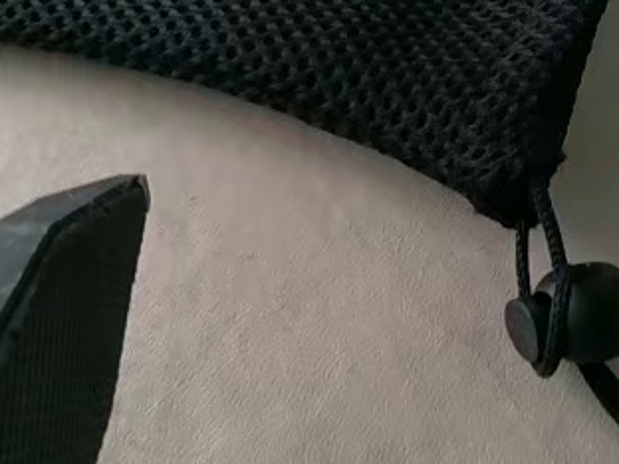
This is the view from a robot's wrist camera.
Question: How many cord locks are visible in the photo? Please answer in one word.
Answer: One

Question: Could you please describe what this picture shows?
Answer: The picture shows part of a black mesh item with a drawstring and cord lock resting on a pale, lightly textured surface, with a dark gripper finger at the left edge.

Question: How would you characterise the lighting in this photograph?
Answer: The lighting is soft and somewhat dim.

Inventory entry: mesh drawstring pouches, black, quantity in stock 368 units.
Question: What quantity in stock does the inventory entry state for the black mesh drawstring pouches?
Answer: The entry states a quantity of 368 units in stock.

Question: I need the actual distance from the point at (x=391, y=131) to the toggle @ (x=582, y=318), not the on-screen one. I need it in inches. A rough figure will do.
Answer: 2

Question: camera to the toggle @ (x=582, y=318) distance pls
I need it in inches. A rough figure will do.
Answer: 5

